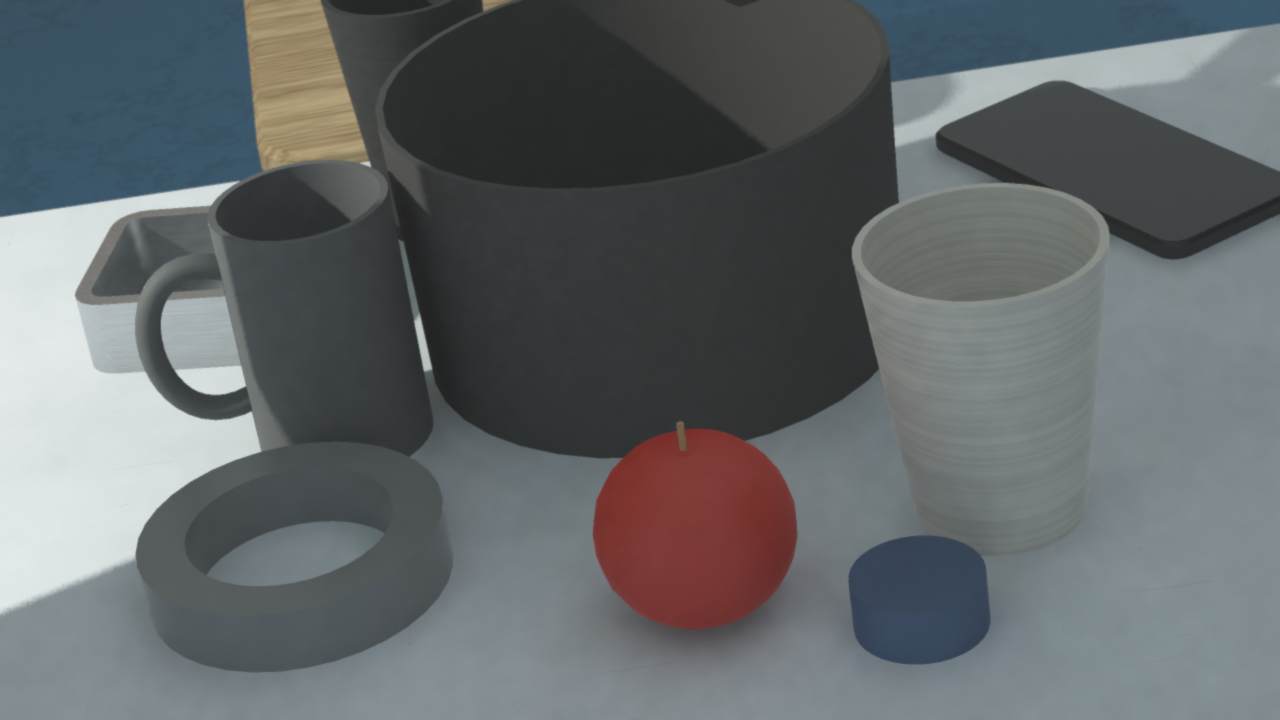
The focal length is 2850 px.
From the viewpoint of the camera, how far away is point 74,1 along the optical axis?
3.81 metres

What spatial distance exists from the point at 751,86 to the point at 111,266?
28.2 cm

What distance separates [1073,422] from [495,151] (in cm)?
32.7

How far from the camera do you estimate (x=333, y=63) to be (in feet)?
7.71

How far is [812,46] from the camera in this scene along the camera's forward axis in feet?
3.83

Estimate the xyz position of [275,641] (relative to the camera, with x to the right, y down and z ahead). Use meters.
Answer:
(-0.125, 0.097, 0.980)

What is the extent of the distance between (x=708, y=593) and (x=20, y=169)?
8.389 feet

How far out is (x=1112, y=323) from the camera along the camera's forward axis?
1117mm

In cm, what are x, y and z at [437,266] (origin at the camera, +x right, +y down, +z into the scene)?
(-7.7, -3.5, 107.8)

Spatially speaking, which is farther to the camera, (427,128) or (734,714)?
(427,128)

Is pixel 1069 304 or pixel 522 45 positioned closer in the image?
pixel 1069 304

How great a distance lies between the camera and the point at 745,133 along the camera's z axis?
3.970 feet

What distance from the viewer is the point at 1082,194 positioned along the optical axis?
3.922 ft

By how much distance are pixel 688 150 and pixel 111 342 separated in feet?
0.84

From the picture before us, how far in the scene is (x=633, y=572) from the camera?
947mm

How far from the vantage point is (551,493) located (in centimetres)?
106.3

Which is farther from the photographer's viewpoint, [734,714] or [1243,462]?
[1243,462]
